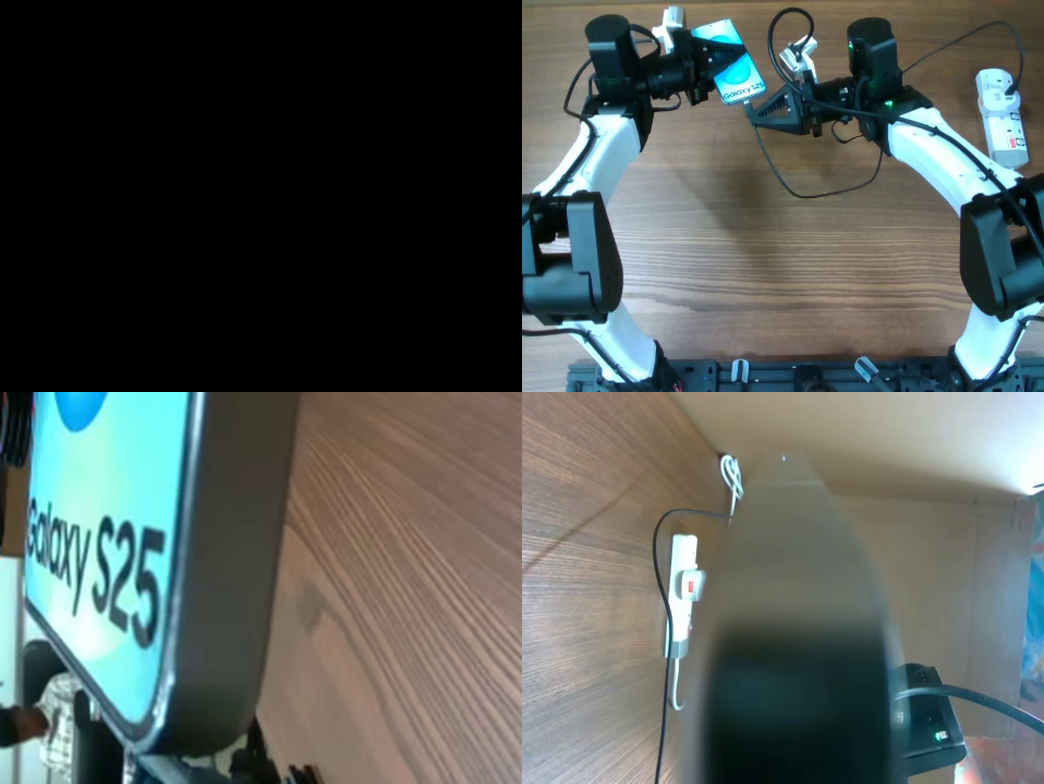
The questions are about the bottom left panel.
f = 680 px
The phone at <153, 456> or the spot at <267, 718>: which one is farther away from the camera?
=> The spot at <267, 718> is the more distant one.
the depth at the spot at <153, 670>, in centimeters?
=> About 5cm from the camera.
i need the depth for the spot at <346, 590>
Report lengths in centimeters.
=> 54cm.
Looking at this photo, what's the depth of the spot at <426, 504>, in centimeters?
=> 45cm, roughly.
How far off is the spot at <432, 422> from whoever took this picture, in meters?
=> Depth: 0.44m.
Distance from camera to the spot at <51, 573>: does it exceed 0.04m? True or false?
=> true
